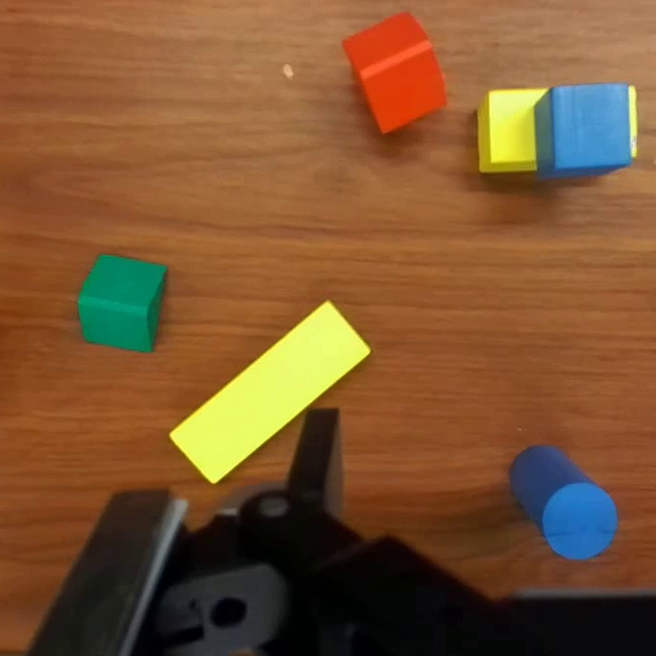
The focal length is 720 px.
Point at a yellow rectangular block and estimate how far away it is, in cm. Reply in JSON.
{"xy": [509, 129], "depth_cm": 29.7}
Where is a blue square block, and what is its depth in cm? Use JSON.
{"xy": [592, 128], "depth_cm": 26.8}
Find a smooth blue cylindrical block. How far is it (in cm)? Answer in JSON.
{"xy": [565, 504], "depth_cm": 29.0}
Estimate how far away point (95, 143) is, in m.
0.317
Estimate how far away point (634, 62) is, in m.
0.325
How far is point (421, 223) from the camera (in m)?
0.327
